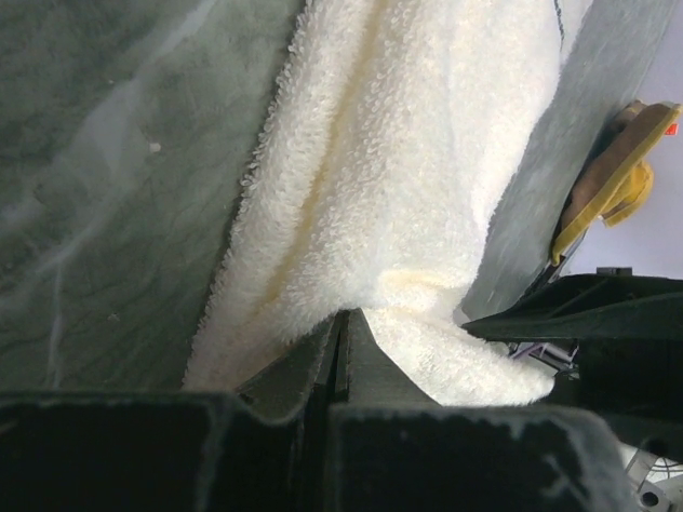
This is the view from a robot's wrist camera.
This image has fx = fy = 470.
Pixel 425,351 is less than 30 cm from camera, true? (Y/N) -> Y
